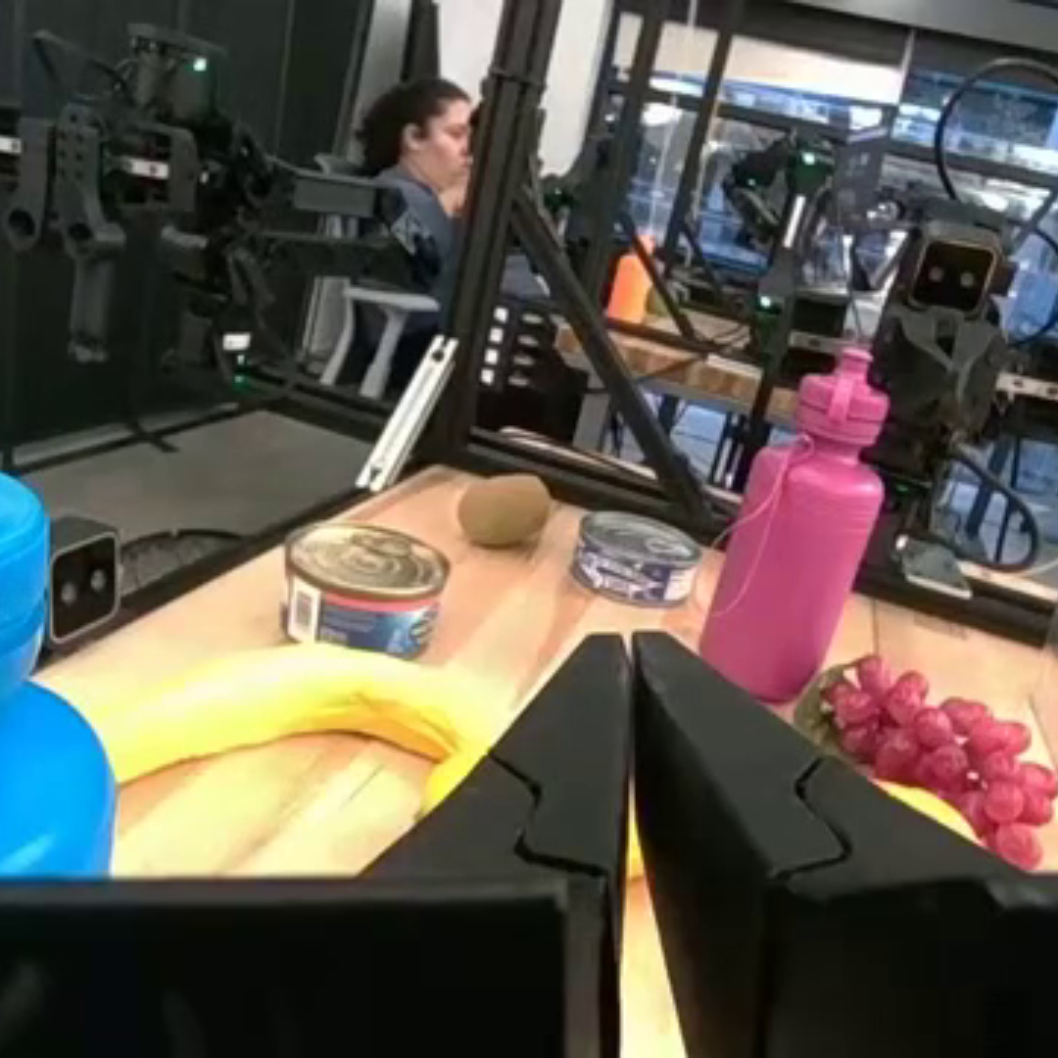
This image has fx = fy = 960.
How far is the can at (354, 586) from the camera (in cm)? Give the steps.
Physical size ≈ 7.4 cm
Edge pixels: (290, 576), (438, 599)
Apparent size = sqrt((438 - 290)^2 + (599 - 576)^2) = 150 px
Depth = focal length * physical size / apparent size = 960 * 7.4 / 150 = 47.4 cm
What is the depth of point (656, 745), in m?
0.09
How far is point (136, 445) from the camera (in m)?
3.00
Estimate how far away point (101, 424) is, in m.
2.96
